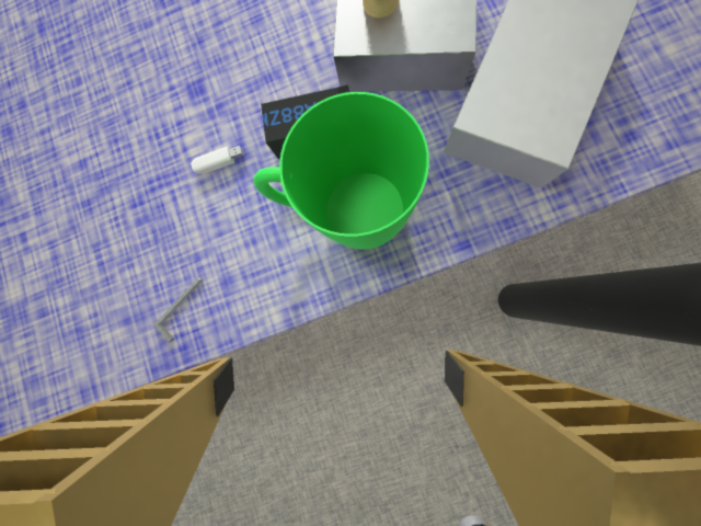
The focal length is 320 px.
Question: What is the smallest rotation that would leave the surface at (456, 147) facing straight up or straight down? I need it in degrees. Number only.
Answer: 90

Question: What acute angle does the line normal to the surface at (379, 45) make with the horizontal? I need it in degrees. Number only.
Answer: 90

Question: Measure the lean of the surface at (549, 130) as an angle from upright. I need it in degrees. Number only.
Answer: 90

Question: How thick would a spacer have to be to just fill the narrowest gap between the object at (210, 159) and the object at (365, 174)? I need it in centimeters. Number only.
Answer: 7.7

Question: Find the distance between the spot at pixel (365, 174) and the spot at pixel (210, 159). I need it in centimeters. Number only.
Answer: 15.2

